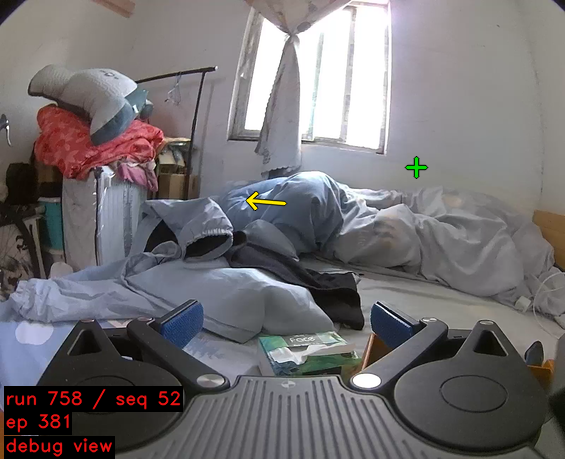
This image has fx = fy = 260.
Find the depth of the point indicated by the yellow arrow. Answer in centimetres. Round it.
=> 108 cm from the camera.
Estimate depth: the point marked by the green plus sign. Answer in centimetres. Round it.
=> It's 123 cm away.
